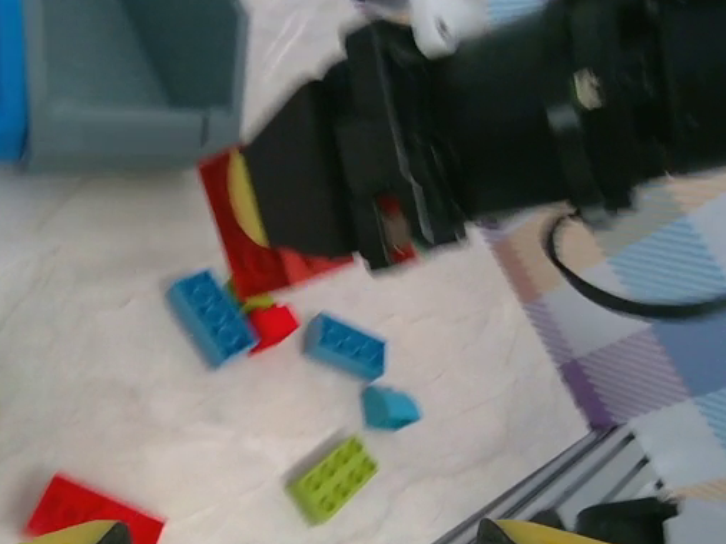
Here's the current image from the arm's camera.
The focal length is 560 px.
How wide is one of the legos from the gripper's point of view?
0.031 metres.
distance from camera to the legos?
0.381 metres.
